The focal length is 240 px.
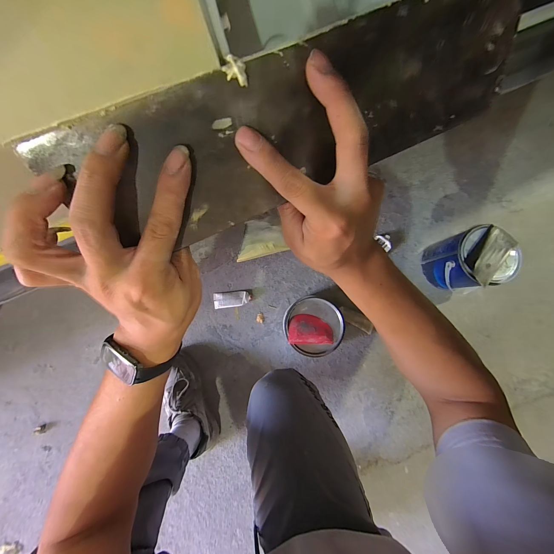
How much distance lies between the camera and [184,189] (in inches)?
5.94

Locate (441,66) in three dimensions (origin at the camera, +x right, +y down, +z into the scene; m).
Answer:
(0.118, -0.151, 0.174)

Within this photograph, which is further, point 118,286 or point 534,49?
point 534,49

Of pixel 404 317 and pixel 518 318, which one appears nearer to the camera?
pixel 404 317

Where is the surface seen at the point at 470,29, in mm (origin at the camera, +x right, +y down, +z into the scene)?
(134, -171, 167)

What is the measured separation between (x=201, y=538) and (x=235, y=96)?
904 millimetres

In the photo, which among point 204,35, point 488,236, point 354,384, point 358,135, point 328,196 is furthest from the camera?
point 354,384

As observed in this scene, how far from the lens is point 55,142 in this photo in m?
0.13

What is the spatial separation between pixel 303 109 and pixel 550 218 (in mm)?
999

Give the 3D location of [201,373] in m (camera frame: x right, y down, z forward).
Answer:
(-0.206, 0.265, 0.664)

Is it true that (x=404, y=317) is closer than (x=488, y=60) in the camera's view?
No

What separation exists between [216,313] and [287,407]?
0.36m

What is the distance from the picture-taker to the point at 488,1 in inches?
6.34

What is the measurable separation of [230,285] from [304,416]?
1.354 ft

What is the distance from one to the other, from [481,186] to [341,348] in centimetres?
65.1

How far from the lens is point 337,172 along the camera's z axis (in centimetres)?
17.2

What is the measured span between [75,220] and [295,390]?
1.354ft

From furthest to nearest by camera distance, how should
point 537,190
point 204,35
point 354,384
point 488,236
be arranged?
point 537,190
point 354,384
point 488,236
point 204,35

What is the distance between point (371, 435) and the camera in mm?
661

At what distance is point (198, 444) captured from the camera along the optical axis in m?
0.56

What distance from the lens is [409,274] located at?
721 millimetres

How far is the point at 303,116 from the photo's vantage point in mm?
163

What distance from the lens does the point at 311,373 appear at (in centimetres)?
67.4
